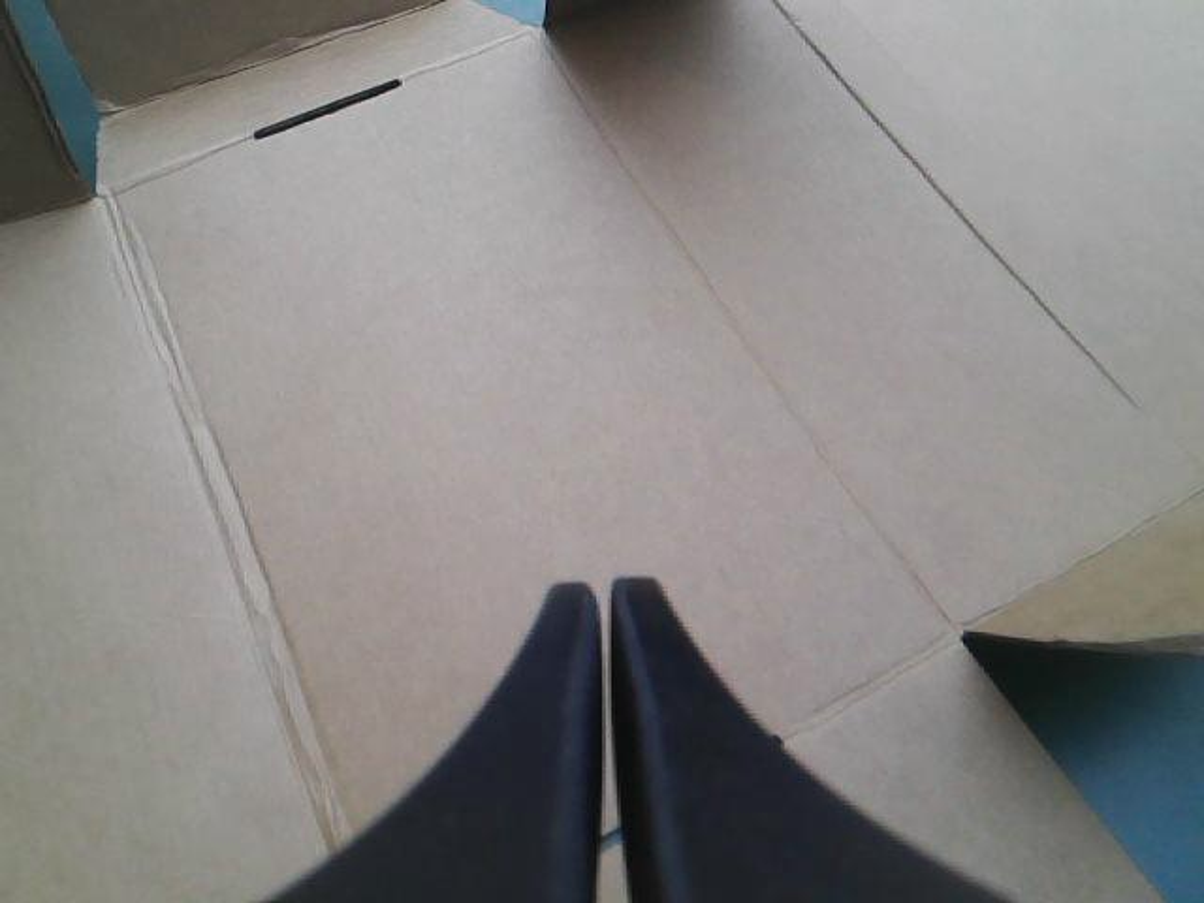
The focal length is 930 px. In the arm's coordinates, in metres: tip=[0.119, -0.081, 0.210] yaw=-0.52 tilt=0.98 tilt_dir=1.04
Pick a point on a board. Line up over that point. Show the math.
Board: pixel (567, 339)
Going straight down, the gripper lands at: (602, 865)
Offset right in the image ~ -0.008 m
Offset up in the image ~ 0.174 m
Image right, in the arm's axes = (cos(yaw), sin(yaw)) = (cos(-0.52), sin(-0.52)) = (0.868, -0.497)
Image up, in the arm's axes = (-sin(yaw), cos(yaw)) = (0.497, 0.868)
Move = offset right * image right + offset up * image up = -0.008 * (0.868, -0.497) + 0.174 * (0.497, 0.868) = (0.080, 0.155) m
Goal = tip + move = (0.119, -0.081) + (0.080, 0.155) = (0.199, 0.074) m
Length of the move = sqrt(0.080**2 + 0.155**2) = 0.174 m
Lined up before the move (within 0.02 m)? 0.174 >= 0.02, so no
